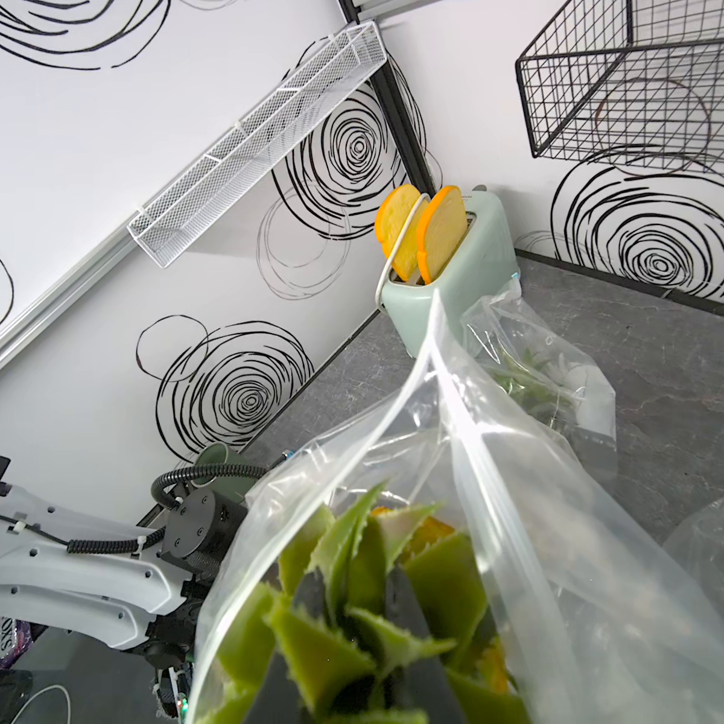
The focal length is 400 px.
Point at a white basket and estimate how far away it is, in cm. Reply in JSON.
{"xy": [252, 146], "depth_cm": 60.3}
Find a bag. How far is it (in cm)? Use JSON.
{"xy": [554, 381], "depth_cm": 42.0}
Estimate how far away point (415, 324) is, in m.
0.594
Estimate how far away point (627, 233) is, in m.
0.582
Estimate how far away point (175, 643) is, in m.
0.480
